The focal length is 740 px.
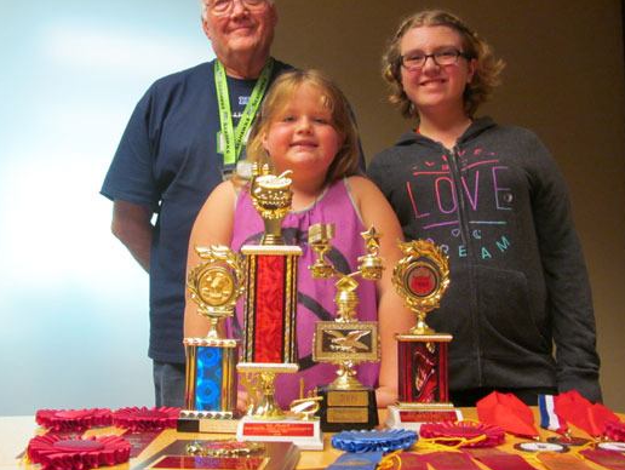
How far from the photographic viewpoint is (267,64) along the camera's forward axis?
6.76ft

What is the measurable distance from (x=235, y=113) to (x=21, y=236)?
100 centimetres

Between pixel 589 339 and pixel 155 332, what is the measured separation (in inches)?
41.2

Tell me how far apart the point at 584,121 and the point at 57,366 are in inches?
110

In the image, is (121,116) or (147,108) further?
(121,116)

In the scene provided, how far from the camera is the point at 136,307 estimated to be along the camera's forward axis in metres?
2.54

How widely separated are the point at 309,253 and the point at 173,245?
560 millimetres

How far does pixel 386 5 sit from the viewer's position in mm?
3388

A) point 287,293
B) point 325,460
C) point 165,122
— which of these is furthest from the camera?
point 165,122

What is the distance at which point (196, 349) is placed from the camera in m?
1.20

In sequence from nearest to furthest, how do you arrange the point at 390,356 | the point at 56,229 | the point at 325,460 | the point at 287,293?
the point at 325,460 → the point at 287,293 → the point at 390,356 → the point at 56,229

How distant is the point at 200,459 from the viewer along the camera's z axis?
3.00ft

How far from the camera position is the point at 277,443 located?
1017 mm

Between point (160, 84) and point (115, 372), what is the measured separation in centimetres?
102

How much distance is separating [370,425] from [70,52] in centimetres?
197

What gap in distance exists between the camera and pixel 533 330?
1.66m

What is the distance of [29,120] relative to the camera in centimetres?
255

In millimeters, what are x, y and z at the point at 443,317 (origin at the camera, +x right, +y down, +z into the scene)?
(291, 184, 1647)

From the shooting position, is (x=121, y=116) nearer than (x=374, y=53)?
Yes

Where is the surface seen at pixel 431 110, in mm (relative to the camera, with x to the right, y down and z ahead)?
(294, -306, 1825)

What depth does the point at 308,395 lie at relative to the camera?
1353 mm

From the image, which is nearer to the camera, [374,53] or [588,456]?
[588,456]

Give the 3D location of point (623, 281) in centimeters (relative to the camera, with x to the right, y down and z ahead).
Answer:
(155, 23, 372)
